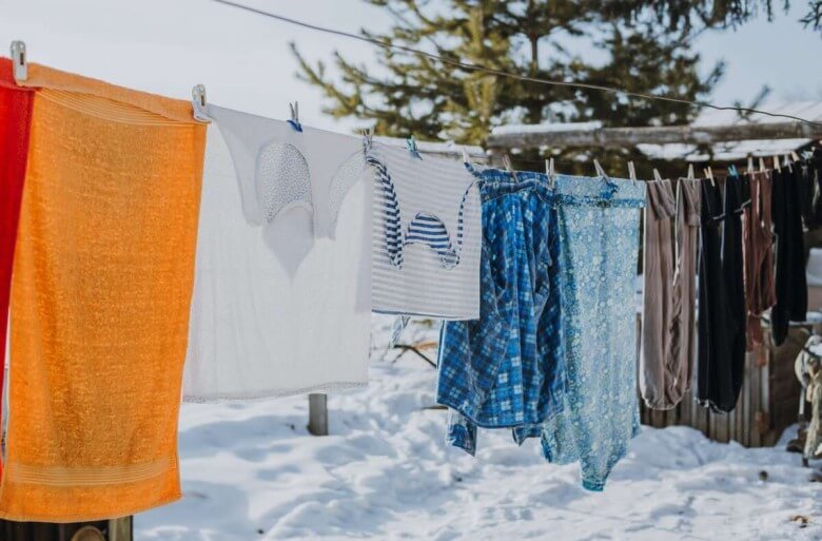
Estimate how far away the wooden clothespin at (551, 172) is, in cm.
340.0
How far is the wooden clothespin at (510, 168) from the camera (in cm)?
335.3
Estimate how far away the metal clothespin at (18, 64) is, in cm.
190.4
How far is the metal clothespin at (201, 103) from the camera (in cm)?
227.7
